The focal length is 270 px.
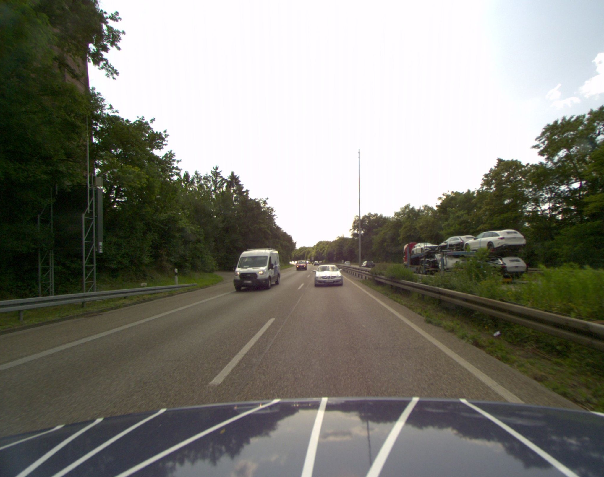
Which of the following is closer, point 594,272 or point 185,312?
point 185,312

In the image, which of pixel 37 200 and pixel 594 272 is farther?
pixel 594 272

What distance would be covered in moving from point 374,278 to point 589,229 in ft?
68.5

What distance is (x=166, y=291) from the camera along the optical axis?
15.0m

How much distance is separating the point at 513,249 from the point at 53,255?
2366 cm

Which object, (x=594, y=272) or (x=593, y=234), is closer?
(x=594, y=272)

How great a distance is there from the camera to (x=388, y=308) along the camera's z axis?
870 centimetres

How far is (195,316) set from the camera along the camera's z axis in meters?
8.82

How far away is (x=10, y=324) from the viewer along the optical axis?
332 inches

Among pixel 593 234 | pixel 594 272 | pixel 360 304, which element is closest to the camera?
pixel 360 304

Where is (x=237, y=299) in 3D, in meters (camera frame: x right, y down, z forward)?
(-2.95, 2.90, 12.64)

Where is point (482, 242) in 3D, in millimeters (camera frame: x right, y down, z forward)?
(13042, 255, 18313)

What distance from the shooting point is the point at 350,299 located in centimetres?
1109

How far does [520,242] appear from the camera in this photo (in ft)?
48.5

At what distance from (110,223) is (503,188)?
36023 millimetres

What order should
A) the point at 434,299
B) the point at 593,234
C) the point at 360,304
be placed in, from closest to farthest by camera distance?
the point at 434,299
the point at 360,304
the point at 593,234

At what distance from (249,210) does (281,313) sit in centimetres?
3737

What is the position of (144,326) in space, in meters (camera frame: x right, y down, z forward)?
(-4.45, 2.55, 7.92)

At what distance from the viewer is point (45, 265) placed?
42.3 feet

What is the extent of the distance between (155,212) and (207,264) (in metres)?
6.88

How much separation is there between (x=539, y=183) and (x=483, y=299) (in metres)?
26.2

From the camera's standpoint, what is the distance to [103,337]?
6.88 metres

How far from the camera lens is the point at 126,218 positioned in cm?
1830
